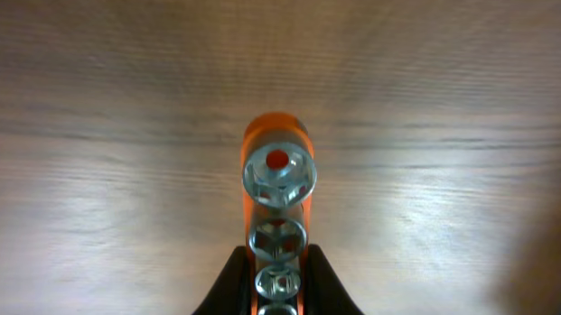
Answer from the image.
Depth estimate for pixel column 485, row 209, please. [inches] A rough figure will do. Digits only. 6
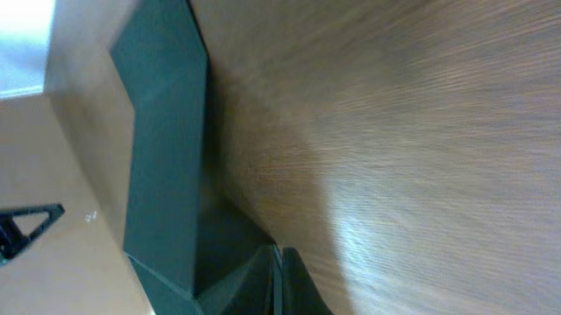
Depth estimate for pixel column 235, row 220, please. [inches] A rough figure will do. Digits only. 10
